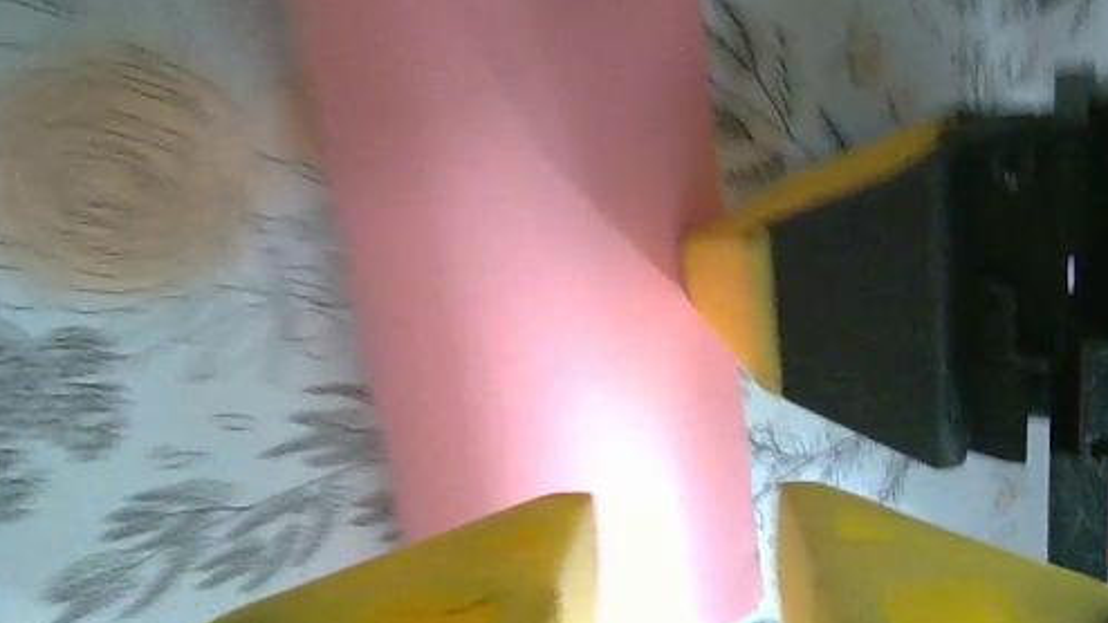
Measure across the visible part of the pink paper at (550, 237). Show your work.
True size ≈ 7.5 cm
Edges: (349, 258), (697, 222)
Apparent size = √((697 - 349)² + (258 - 222)²) = 350 px
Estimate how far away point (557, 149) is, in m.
0.180
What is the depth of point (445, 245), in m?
0.171
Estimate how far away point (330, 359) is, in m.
0.163
